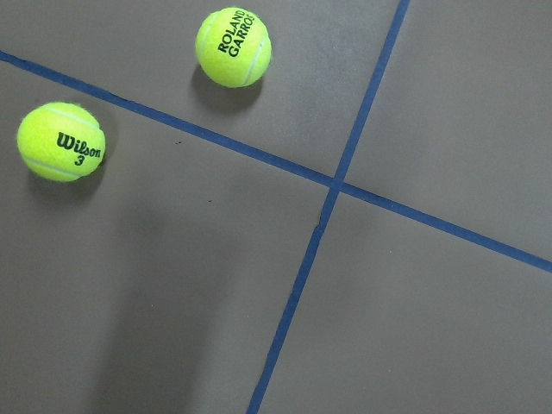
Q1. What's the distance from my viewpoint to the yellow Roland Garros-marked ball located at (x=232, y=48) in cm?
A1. around 33.8 cm

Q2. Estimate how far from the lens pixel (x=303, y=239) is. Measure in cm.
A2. around 38.7 cm

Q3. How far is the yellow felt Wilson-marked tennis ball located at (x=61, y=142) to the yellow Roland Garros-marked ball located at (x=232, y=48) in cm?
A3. around 16.0 cm

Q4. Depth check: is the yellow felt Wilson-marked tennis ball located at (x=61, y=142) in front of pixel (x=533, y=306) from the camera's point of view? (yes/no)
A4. yes

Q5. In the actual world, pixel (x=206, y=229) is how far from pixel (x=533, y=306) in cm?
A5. around 32.9 cm

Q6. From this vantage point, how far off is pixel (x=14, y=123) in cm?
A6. around 38.5 cm

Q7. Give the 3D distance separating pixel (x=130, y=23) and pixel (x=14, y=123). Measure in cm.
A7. around 15.0 cm

